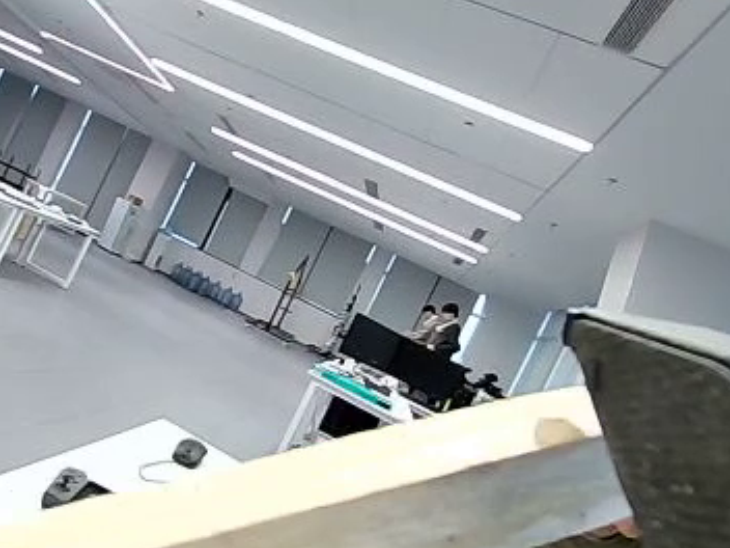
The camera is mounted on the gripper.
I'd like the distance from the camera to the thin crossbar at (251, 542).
9.3 centimetres
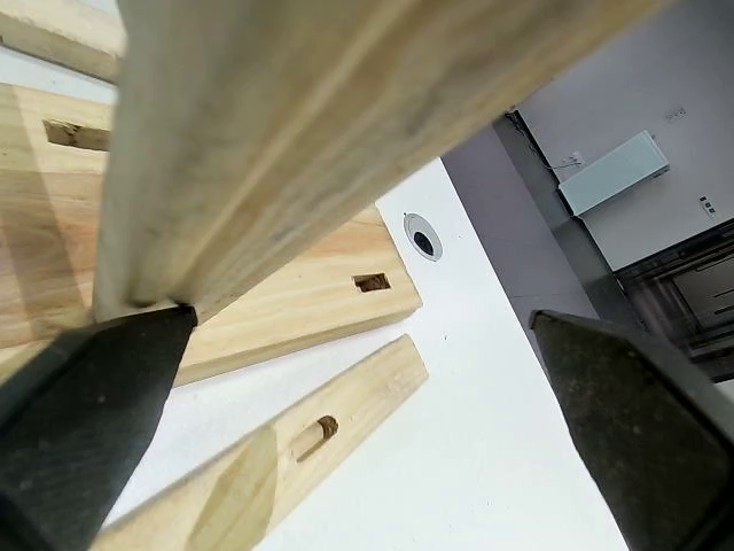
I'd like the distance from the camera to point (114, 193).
7.1 centimetres
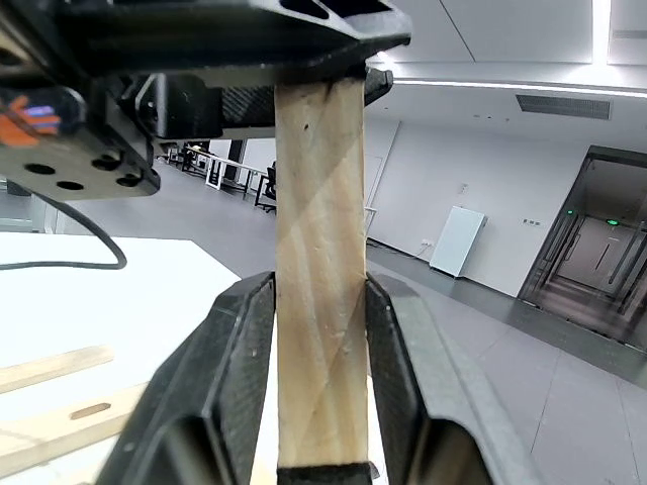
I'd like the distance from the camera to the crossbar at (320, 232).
9.7 centimetres
